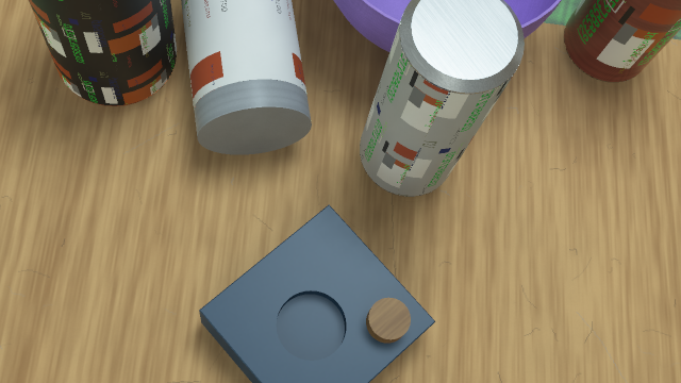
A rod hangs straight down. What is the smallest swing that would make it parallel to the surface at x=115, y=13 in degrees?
About 0°

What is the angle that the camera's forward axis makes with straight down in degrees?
About 21°

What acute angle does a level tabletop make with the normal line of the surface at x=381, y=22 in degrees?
About 2°

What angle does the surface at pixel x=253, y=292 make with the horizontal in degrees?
About 0°

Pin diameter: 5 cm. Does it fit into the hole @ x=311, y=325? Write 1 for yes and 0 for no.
0

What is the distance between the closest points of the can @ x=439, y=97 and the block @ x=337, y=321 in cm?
About 4 cm

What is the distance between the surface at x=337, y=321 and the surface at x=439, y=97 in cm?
About 13 cm

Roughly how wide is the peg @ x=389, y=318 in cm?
About 2 cm

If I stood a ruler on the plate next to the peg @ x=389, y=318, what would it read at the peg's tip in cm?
About 1 cm

